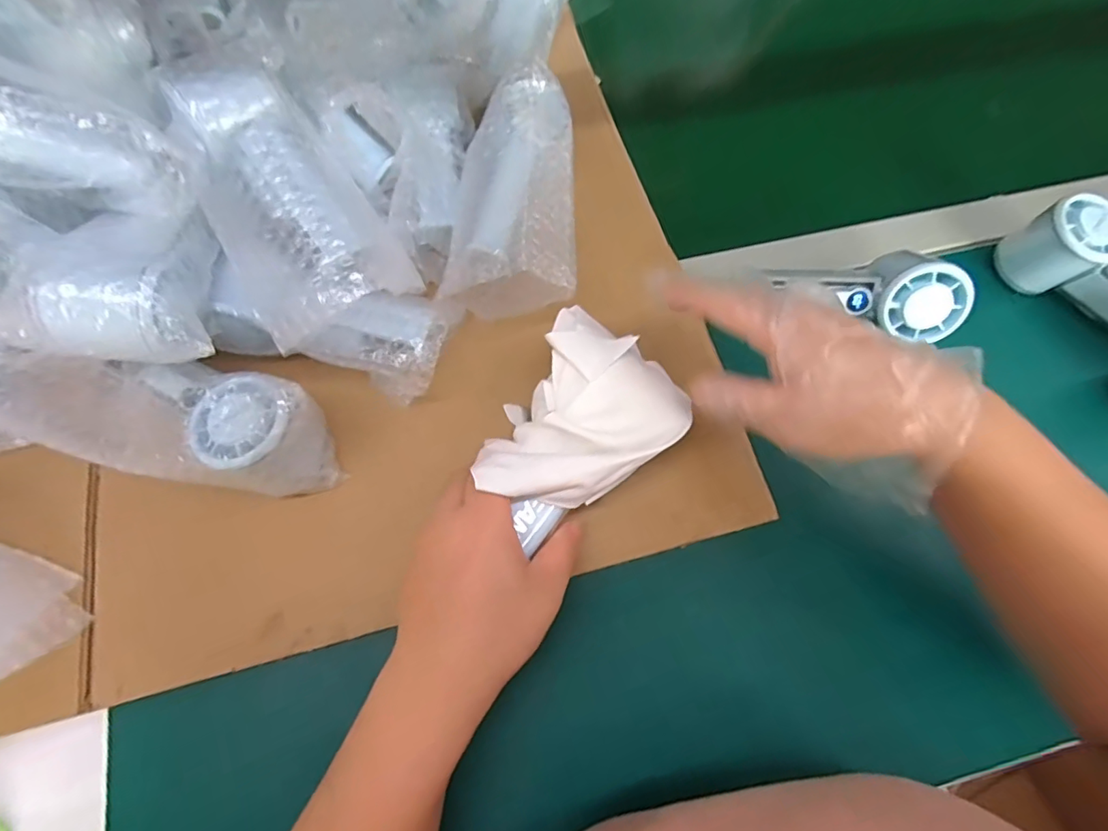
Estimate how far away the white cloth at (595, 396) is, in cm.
32.5
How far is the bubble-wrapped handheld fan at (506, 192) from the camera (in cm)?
39.5
